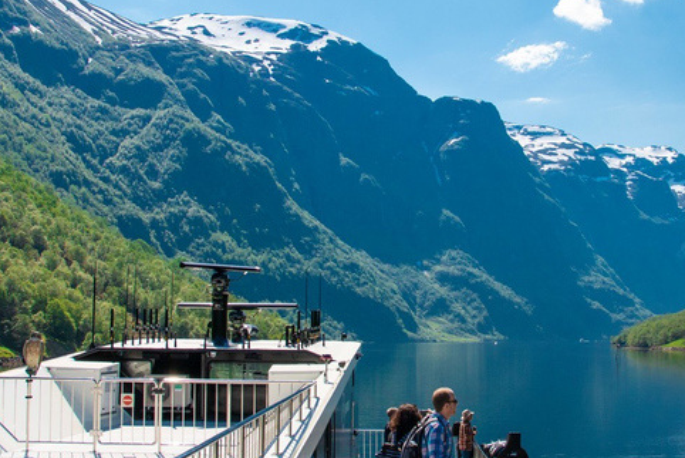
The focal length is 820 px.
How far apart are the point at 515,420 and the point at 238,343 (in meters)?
48.6

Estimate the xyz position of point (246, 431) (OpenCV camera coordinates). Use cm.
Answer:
(-92, 196, 784)

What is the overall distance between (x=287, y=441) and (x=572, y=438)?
4875cm

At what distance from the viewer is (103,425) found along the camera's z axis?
46.8ft

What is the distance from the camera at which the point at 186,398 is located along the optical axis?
15284 mm

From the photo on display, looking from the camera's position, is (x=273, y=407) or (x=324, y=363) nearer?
(x=273, y=407)

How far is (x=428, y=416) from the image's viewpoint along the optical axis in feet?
27.4

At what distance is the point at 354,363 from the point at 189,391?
422 centimetres

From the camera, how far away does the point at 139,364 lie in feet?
52.5

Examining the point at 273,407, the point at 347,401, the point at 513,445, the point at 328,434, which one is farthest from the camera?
the point at 347,401

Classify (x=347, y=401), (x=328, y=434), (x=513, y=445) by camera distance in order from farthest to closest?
(x=347, y=401)
(x=328, y=434)
(x=513, y=445)

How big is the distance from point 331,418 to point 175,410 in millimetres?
3193

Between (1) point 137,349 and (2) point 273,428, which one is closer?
(2) point 273,428

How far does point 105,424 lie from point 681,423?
183 feet

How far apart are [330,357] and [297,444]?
19.2ft

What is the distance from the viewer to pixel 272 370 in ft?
47.5

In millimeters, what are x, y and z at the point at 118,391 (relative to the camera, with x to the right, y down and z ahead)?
(-4260, 3112, 15426)

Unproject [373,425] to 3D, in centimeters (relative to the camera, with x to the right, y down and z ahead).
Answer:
(212, 1383, 5726)

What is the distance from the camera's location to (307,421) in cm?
1110

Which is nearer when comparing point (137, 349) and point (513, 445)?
point (513, 445)

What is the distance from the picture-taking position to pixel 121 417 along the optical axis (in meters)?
13.4

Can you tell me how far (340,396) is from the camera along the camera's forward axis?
48.0 ft

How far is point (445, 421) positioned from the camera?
7985 mm
